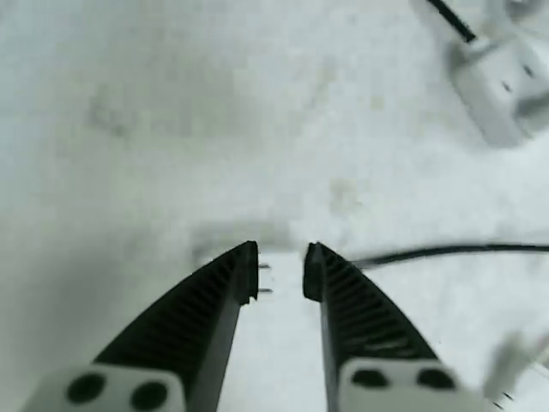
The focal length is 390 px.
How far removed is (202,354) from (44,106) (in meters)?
0.16

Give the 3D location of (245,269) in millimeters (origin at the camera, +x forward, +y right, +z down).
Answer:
(122, -12, 20)

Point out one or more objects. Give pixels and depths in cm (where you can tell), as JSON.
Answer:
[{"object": "white plug", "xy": [264, 281]}, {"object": "white outlet socket", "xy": [497, 85], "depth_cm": 16.6}]

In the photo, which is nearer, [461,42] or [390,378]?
[390,378]

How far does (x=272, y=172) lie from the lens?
188 millimetres

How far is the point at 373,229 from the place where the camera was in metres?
0.19

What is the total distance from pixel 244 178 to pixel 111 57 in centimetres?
8.4

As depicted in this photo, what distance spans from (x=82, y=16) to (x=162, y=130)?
0.06m

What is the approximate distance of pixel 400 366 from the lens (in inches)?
3.10

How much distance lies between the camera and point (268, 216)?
190 mm

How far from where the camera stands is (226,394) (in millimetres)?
196

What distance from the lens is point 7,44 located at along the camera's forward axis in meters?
0.18

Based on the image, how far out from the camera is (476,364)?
0.20 metres

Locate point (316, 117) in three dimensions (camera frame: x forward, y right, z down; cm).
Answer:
(18.6, 1.6, -4.3)

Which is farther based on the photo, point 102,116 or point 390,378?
point 102,116

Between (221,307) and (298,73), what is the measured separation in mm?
124

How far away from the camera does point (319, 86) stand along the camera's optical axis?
185 millimetres
